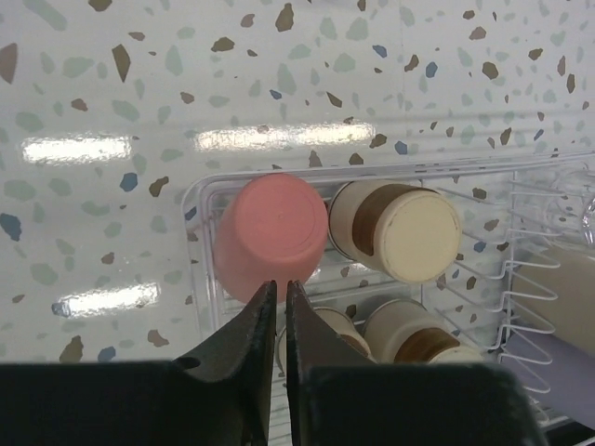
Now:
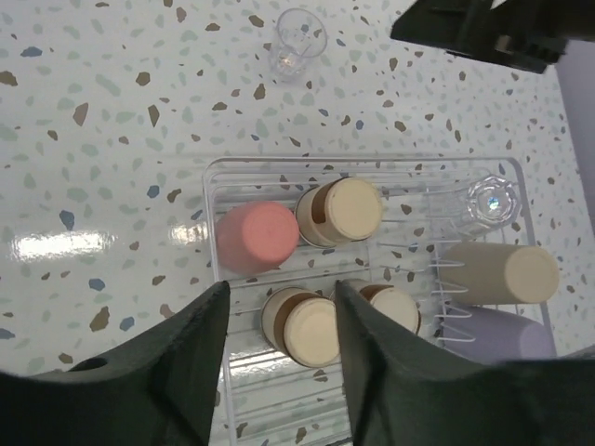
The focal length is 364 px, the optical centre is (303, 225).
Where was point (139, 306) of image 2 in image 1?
[121, 333]
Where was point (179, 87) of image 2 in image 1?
[160, 13]
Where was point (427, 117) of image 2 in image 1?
[532, 54]
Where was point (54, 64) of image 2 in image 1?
out of view
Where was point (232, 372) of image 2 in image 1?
hidden
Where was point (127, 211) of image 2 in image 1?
[94, 211]
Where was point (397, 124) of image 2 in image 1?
[486, 66]
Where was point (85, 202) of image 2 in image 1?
[32, 200]
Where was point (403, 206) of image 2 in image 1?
[475, 191]
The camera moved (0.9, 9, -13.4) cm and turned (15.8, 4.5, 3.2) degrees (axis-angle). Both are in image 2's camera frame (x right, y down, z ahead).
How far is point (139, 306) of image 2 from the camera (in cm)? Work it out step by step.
Match in image 1: (121, 333)
Lens distortion: small
With the camera's turn undone = (121, 333) rotated by (-15.8, -4.5, -3.2) degrees = (65, 478)
Disparity in y = 478 - 306 = 172 px
Pixels from centre = 478 - 225 = 253 px
Depth = (focal length * move down - pixels from centre * move ahead) / disparity = (364 * 9 - 253 * (-13.4)) / 172 = (3276 - (-3390.2)) / 172 = 6666.2 / 172 = 38.8 cm
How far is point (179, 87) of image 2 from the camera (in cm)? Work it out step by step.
Match in image 1: (160, 13)
Lens distortion: small
With the camera's turn undone = (160, 13) rotated by (-15.8, -4.5, -3.2) degrees = (135, 135)
Disparity in y = 135 - 87 = 48 px
Pixels from centre = 135 - 225 = -90 px
Depth = (focal length * move down - pixels from centre * move ahead) / disparity = (364 * 9 - (-90) * (-13.4)) / 48 = (3276 - 1206) / 48 = 2070 / 48 = 43.1 cm
